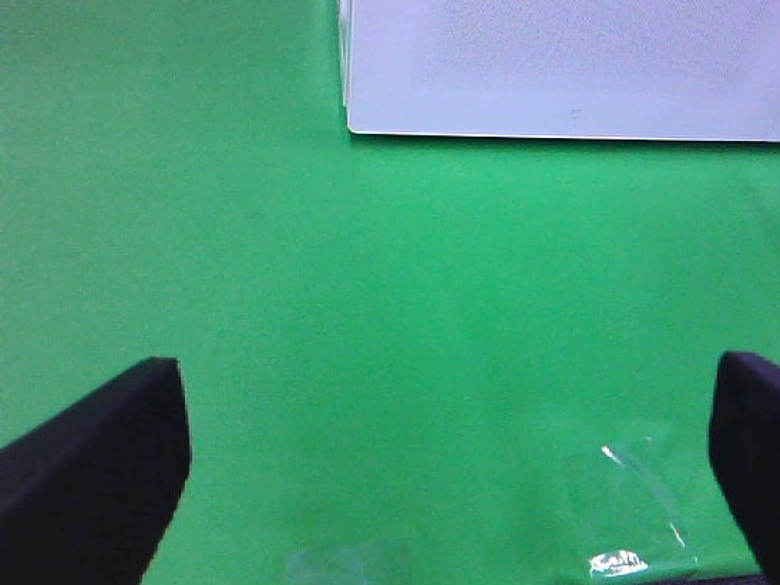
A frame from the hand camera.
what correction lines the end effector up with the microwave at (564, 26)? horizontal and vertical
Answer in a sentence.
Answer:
Adjust 7.6 centimetres right and 3.1 centimetres up.
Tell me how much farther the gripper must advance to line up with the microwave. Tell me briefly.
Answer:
35.8 centimetres.
